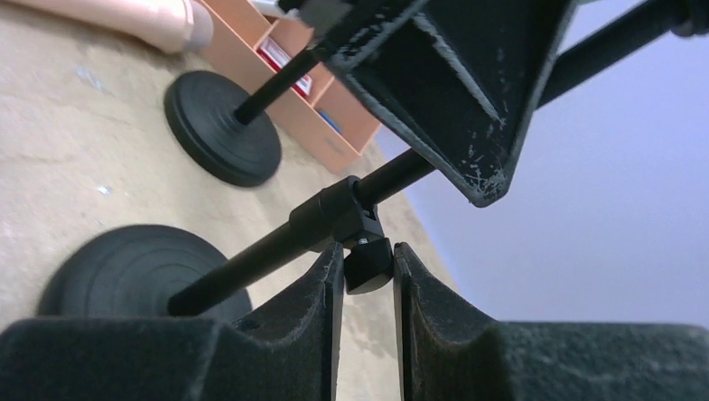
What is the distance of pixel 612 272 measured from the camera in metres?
0.56

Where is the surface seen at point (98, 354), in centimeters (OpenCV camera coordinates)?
(-2.2, 1.3, 3.4)

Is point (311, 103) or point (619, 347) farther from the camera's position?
point (311, 103)

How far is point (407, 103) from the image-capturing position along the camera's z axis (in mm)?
108

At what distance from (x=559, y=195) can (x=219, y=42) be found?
0.51 metres

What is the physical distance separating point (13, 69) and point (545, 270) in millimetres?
642

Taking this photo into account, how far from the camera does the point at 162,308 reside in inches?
8.10

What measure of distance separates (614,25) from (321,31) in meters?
0.09

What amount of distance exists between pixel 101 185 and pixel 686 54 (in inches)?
27.02

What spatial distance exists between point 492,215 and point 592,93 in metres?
0.23

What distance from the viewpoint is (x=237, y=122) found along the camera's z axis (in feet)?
1.09

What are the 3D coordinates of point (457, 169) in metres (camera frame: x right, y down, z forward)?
(0.034, -0.010, 0.128)

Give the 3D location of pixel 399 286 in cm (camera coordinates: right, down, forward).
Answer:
(1.1, 2.2, 9.8)

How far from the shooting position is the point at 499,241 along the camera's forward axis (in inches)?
24.70

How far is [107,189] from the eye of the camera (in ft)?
0.76

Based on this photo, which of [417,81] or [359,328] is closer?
[359,328]

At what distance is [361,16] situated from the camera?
8.3 centimetres

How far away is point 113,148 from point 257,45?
186 millimetres

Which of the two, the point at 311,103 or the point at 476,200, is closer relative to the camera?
the point at 476,200

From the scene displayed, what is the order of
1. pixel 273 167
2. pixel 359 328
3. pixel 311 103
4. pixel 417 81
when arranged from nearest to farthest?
pixel 359 328
pixel 417 81
pixel 273 167
pixel 311 103

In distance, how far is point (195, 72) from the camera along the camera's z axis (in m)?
0.32

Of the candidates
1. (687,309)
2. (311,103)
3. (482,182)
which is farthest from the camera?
(687,309)

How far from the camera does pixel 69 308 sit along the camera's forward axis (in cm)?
17.5
